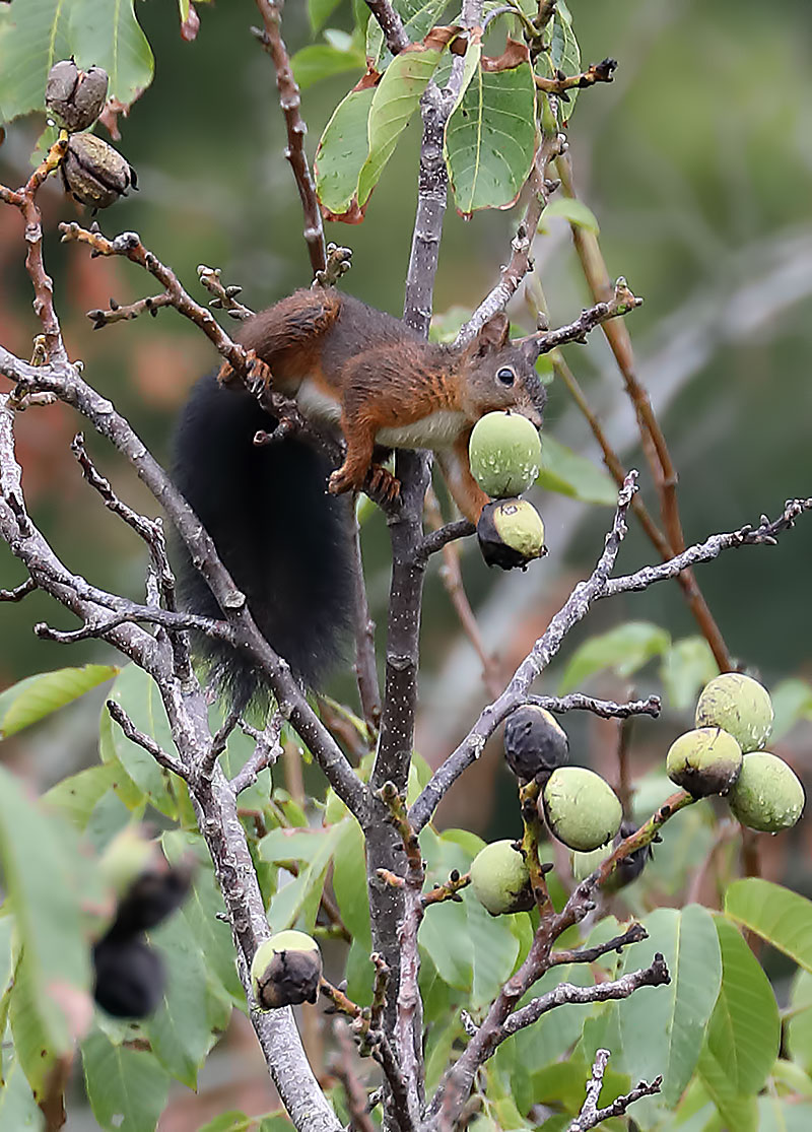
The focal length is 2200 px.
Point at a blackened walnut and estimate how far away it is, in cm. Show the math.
Pixel: (95, 171)
Opposite edges: (68, 141), (120, 196)
Span in the image = √((120 - 68)² + (196 - 141)²) = 76 px
Real span ≈ 3.9 cm
Depth = focal length × real span / span in the image = 2200 × 3.9 / 76 = 112.9 cm
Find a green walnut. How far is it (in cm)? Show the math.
Pixel: (504, 454)
Opposite edges: (504, 412), (504, 498)
Span in the image = 498 - 412 = 86 px
Real span ≈ 4.2 cm
Depth = focal length × real span / span in the image = 2200 × 4.2 / 86 = 107.4 cm
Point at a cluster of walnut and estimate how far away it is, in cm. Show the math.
Pixel: (600, 806)
Opposite edges: (471, 865), (768, 736)
Span in the image = √((768 - 471)² + (865 - 736)²) = 324 px
Real span ≈ 14.4 cm
Depth = focal length × real span / span in the image = 2200 × 14.4 / 324 = 97.8 cm
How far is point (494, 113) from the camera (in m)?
1.181
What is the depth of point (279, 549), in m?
1.544
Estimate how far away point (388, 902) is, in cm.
113.0
